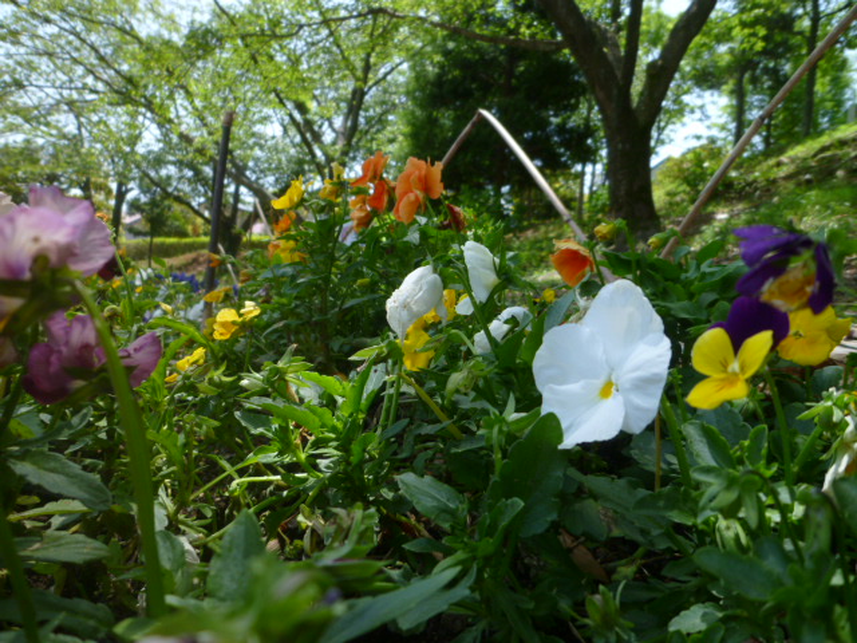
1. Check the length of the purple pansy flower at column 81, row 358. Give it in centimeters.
approximately 5 cm
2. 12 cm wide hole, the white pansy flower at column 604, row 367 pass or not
yes
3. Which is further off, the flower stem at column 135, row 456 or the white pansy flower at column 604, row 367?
the white pansy flower
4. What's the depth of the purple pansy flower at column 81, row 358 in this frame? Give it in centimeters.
approximately 27 cm
